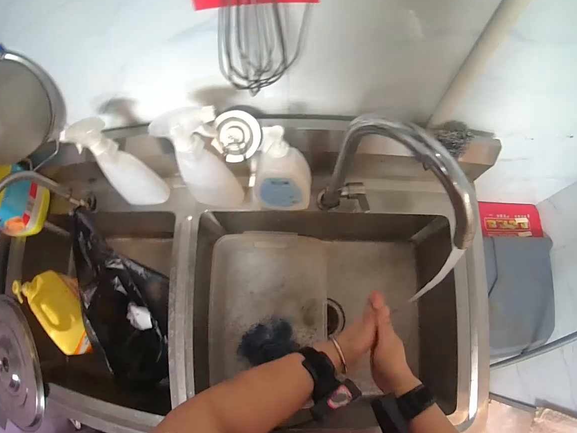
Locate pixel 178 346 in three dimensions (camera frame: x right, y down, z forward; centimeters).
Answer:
(-21.3, 23.3, 51.0)

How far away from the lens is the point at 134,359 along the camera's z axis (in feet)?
2.201

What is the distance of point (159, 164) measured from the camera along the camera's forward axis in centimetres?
59.3

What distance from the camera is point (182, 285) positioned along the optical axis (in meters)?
0.546

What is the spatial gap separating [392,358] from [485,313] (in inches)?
10.48

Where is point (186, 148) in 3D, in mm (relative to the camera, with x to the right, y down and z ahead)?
(-147, -96, 413)

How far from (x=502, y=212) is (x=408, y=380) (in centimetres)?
78.3

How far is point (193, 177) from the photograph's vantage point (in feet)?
1.670

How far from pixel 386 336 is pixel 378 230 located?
37.0cm

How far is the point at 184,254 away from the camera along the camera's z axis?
561 mm

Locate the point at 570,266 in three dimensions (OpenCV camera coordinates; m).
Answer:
(0.857, 0.144, 0.640)

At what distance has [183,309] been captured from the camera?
53.2cm

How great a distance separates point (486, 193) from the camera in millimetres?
784

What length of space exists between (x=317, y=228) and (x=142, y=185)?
15.83 inches

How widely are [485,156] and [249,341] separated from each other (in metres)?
0.653

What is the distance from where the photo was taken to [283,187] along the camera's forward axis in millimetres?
488

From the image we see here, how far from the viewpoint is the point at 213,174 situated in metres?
0.518

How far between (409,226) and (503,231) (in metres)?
0.394
